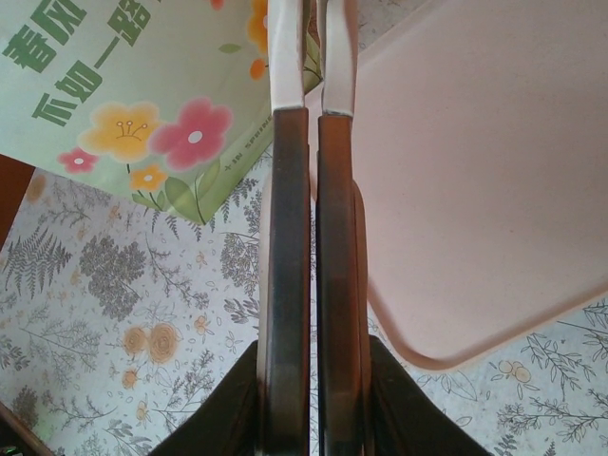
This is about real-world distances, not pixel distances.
[INFO] the spot at [390, 240] distance from the spot at [159, 56]: 208 millimetres
[INFO] the spot at [519, 271] distance from the spot at [333, 276]: 229 millimetres
[INFO] the spot at [523, 186] distance from the spot at [329, 328]: 251 millimetres
